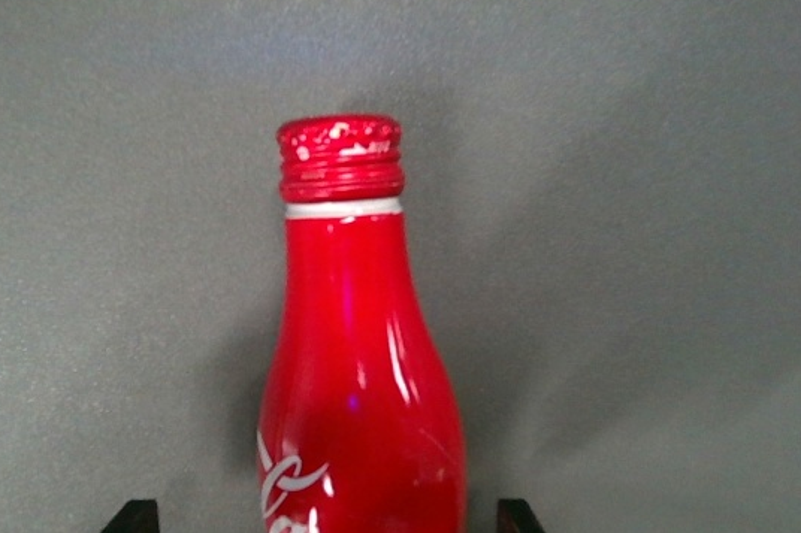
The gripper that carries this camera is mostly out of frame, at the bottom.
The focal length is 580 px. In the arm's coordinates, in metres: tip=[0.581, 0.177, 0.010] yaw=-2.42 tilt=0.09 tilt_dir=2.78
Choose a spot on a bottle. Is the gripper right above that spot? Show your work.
Bottle: pixel (359, 447)
Going straight down, the gripper lands at: (321, 510)
Error right in the picture ≈ 0.010 m
Error up in the picture ≈ 0.033 m
Picture right, in the arm's axes = (cos(yaw), sin(yaw)) = (cos(-2.42), sin(-2.42)) = (-0.751, -0.661)
Picture up, in the arm's axes = (-sin(yaw), cos(yaw)) = (0.661, -0.751)
Move = error right × picture right + error up × picture up = 0.010 × (-0.751, -0.661) + 0.033 × (0.661, -0.751) = (0.014, -0.031) m
Target = tip + move = (0.581, 0.177) + (0.014, -0.031) = (0.595, 0.146) m
Length of the move = √(0.014² + (-0.031)²) = 0.034 m
Lined up (within 0.02 m)? 0.034 ≥ 0.02, so no
